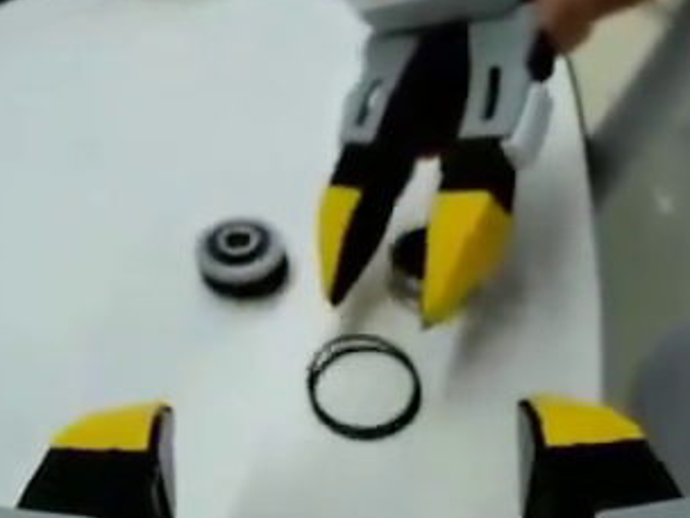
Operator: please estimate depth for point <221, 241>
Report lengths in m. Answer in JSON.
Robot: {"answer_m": 0.219}
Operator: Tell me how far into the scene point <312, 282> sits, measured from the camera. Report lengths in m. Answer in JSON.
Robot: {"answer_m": 0.231}
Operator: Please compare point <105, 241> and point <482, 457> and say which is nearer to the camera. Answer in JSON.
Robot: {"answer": "point <482, 457>"}
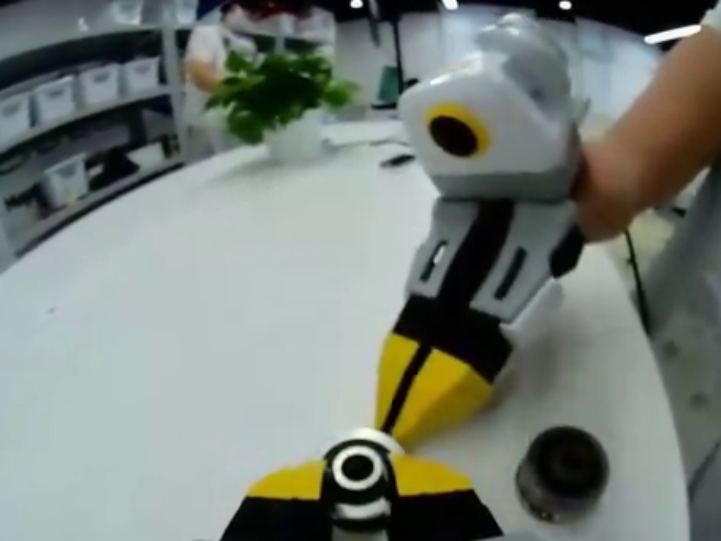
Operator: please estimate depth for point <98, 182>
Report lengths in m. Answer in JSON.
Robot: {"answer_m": 1.671}
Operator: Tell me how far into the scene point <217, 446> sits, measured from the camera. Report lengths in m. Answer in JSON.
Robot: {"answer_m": 0.142}
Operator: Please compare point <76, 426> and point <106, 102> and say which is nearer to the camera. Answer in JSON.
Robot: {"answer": "point <76, 426>"}
